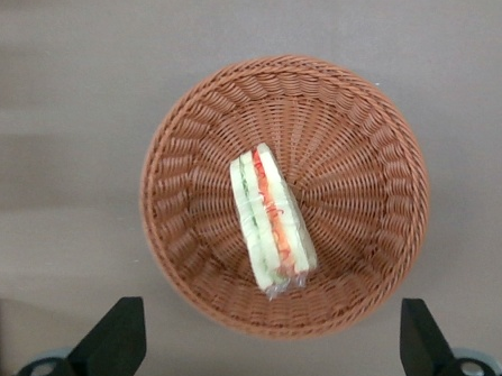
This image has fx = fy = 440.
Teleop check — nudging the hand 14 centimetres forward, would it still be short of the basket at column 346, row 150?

Yes.

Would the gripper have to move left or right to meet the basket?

right

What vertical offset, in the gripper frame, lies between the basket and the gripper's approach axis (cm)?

1.6 up

